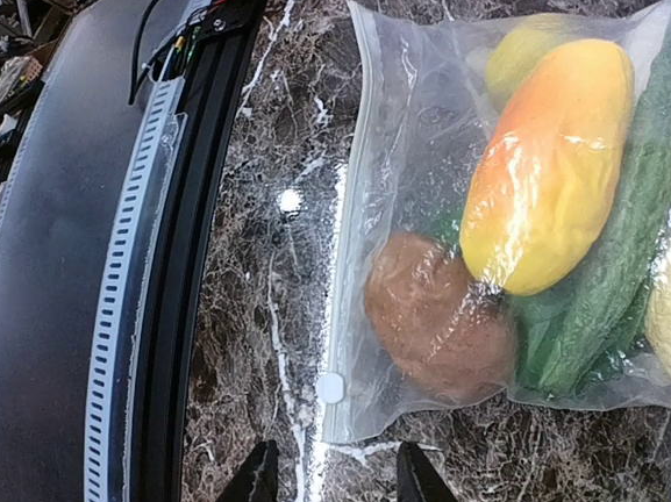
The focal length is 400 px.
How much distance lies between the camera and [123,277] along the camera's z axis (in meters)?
0.321

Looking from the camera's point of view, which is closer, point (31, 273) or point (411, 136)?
point (411, 136)

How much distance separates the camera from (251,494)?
2.62 inches

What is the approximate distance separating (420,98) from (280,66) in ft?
0.444

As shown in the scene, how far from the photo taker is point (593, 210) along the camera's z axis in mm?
122

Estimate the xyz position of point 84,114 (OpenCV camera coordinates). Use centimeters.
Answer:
(-33.8, -18.5, 44.3)

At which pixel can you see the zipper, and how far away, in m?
(344,245), 0.225 m

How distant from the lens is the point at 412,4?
0.294 metres

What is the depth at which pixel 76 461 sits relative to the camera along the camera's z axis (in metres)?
0.292

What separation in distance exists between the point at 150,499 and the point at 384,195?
0.296m

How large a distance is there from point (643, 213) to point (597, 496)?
0.157m

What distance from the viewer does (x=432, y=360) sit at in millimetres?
162

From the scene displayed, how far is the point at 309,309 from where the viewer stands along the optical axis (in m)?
0.251

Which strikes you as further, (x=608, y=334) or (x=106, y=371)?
(x=106, y=371)

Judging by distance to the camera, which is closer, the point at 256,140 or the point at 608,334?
the point at 608,334

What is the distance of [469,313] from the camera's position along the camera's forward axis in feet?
0.506

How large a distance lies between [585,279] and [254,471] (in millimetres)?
135

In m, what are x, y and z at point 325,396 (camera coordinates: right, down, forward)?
(-0.005, 0.073, 0.191)
